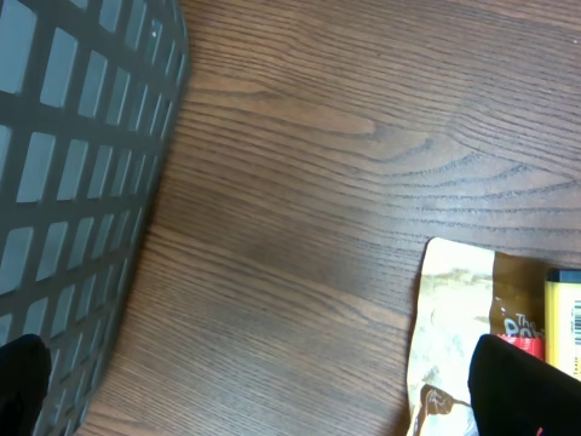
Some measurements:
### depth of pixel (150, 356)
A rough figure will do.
31 centimetres.

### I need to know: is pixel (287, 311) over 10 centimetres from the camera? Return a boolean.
True

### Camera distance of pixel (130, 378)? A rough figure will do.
31 centimetres.

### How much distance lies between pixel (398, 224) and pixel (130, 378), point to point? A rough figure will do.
24 centimetres.

